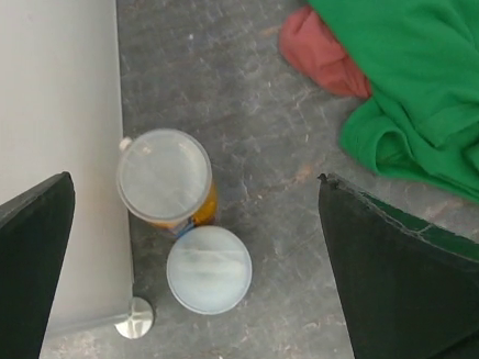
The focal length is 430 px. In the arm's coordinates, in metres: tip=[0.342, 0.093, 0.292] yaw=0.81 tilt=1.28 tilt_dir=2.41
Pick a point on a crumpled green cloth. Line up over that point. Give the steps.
Crumpled green cloth: pixel (420, 19)
Where the gripper would land: (222, 259)
Offset right in the picture: about 0.185 m
Offset up in the picture: about 0.206 m
Picture right, in the arm's axes = (cos(yaw), sin(yaw)) = (cos(0.81), sin(0.81)) = (0.689, 0.724)
Picture up, in the arm's axes = (-sin(yaw), cos(yaw)) = (-0.724, 0.689)
Move = offset right * picture right + offset up * picture up = 0.185 * (0.689, 0.724) + 0.206 * (-0.724, 0.689) = (-0.022, 0.276) m
Goal = tip + move = (0.342, 0.093) + (-0.022, 0.276) = (0.320, 0.369) m
Distance to move = sqrt((-0.022)^2 + 0.276^2) = 0.277 m
Lined up to begin with (within 0.02 m)? 0.277 >= 0.02, so no
